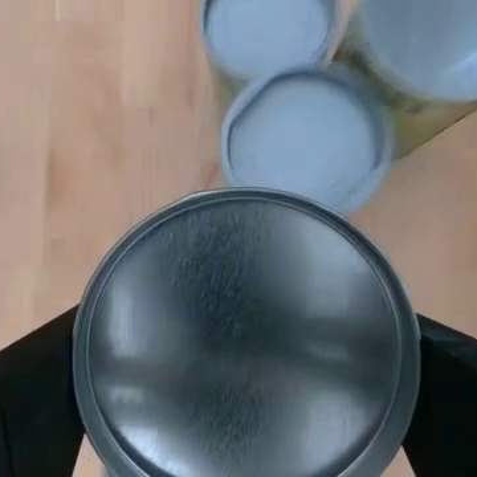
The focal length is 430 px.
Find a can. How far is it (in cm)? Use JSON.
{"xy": [248, 353], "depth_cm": 8.2}
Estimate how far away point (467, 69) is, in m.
0.15
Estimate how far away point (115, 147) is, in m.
0.26
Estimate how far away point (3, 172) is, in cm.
27.2
